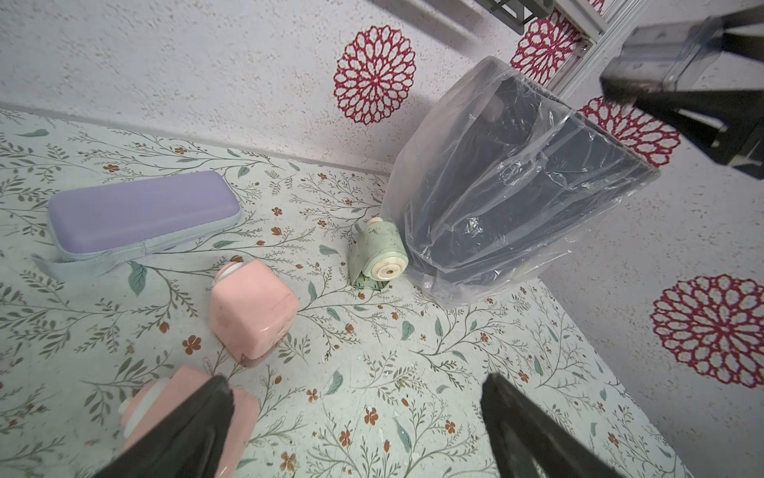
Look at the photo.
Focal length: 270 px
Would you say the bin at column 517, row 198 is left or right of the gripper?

right

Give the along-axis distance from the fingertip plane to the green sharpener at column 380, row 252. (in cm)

23.0 centimeters

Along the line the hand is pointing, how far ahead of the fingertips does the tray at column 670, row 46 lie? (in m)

0.205 meters

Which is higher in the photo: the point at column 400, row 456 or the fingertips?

the fingertips

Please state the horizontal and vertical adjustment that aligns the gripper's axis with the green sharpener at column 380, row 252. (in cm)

2.0 centimeters right / 8.2 centimeters down

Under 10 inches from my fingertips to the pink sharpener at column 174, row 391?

yes

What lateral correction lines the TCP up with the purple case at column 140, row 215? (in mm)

226 millimeters left

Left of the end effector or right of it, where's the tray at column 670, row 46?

right

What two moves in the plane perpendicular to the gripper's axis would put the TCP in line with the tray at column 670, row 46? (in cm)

25.8 centimeters right / 12.0 centimeters up

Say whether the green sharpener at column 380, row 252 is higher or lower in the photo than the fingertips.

higher

